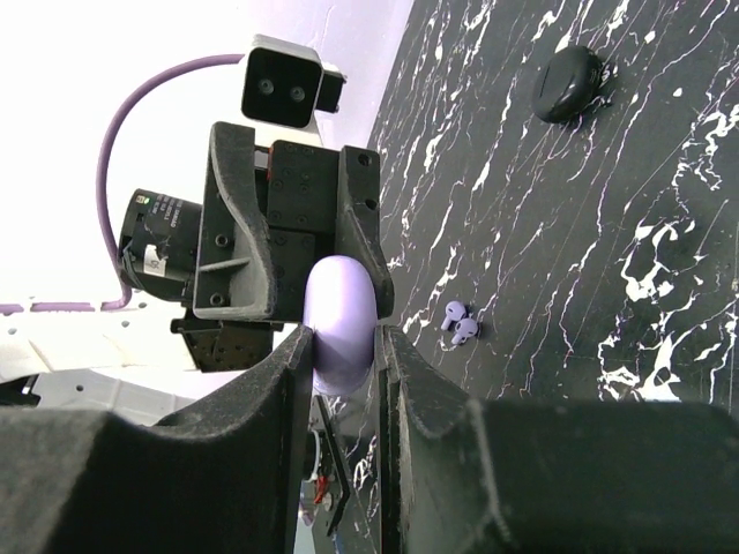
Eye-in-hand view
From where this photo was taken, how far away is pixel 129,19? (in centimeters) 61.6 centimeters.
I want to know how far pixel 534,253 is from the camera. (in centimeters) 30.6 centimeters.
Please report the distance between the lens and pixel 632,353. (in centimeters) 22.2 centimeters.
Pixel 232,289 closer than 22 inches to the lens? Yes.
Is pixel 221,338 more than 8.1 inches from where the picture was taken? Yes.
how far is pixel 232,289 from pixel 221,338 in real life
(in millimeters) 147 millimeters.
